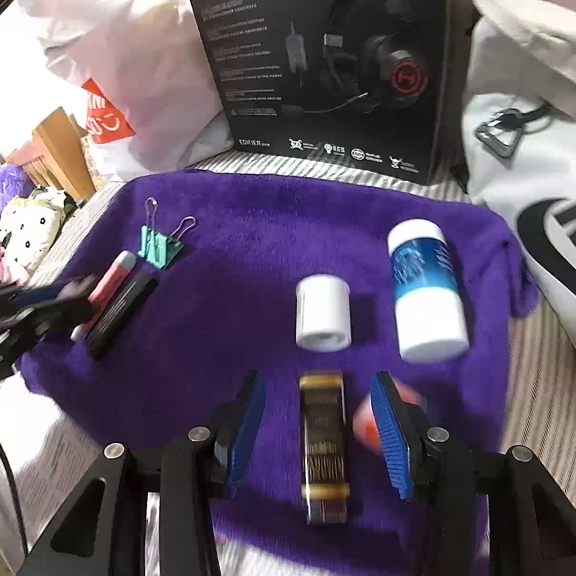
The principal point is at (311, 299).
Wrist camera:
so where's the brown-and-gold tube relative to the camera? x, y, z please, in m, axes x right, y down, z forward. (0.003, 0.064, 0.130)
